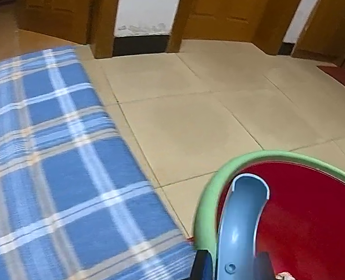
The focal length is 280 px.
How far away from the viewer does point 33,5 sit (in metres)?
1.695

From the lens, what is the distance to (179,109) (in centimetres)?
128.7

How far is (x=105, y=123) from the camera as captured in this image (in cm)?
25.6

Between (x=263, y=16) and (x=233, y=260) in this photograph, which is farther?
(x=263, y=16)

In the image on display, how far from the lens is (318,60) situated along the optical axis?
7.735 feet

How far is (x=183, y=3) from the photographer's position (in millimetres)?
1535

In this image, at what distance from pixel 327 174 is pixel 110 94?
115.3 centimetres

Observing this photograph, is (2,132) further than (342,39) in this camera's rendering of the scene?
No

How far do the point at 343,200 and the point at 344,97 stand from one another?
1943mm

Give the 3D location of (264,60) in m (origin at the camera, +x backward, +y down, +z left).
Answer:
(-1.969, -0.622, -0.663)

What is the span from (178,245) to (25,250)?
10.8cm

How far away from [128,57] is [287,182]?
1.476m

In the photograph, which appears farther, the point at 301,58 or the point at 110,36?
the point at 301,58

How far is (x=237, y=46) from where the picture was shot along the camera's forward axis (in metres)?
2.061

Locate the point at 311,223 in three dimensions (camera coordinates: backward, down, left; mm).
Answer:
(-328, 111, -187)

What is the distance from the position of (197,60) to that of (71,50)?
1.423 meters

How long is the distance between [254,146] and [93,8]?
1.232 meters

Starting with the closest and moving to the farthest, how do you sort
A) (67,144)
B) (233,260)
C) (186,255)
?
1. (233,260)
2. (186,255)
3. (67,144)

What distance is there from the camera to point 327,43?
222.9 centimetres

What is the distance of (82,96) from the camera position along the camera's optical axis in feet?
0.929

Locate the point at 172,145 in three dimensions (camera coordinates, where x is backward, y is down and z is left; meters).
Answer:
(-1.095, 0.023, 0.000)

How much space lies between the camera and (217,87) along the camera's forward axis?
4.951 feet

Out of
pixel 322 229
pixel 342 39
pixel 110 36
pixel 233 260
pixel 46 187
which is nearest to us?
pixel 233 260
